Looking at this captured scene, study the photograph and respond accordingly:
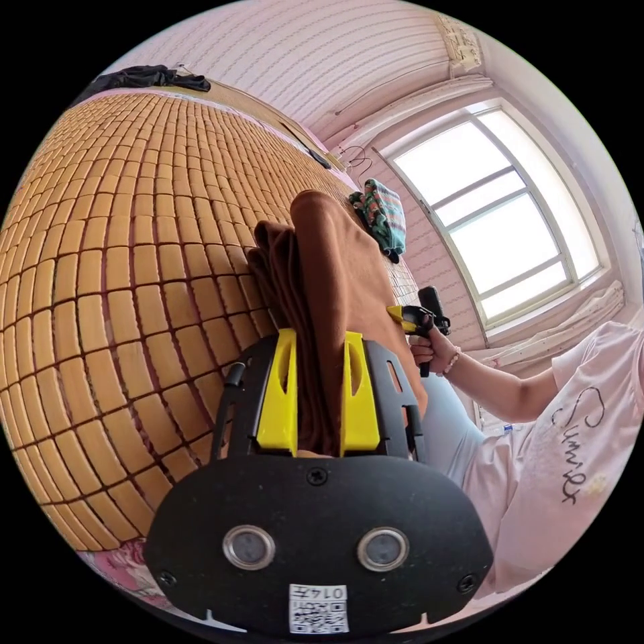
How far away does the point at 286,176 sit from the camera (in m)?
0.380

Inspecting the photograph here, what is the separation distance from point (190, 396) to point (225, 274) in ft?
0.375

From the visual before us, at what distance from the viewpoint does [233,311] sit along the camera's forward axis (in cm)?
15.9

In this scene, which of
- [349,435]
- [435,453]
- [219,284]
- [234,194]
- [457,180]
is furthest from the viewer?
[457,180]

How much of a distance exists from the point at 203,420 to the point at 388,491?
4.97 inches

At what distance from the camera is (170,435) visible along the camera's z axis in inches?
3.44

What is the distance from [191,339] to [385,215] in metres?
0.788

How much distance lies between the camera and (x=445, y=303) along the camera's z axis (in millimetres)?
1539

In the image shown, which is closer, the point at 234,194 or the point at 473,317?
the point at 234,194

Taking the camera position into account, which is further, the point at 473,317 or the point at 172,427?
the point at 473,317

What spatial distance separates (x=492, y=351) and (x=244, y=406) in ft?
6.251

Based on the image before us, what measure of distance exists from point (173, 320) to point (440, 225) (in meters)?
2.105

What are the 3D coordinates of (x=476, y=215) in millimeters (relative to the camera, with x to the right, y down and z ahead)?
(1490, -1097, 1273)

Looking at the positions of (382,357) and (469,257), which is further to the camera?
(469,257)

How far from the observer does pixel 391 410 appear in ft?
0.237

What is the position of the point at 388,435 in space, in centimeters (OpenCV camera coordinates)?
(2.4, 4.0, 6.3)

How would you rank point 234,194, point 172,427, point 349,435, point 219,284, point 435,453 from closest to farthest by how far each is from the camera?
point 349,435
point 172,427
point 219,284
point 234,194
point 435,453

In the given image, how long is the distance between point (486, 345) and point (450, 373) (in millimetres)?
1606

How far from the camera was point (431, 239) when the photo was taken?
57.62 inches

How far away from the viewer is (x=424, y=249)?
151.6 centimetres

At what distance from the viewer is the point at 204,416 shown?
0.362 feet

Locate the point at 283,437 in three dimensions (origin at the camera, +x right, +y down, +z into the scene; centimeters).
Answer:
(-1.5, 4.0, 6.2)

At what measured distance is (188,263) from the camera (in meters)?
0.137
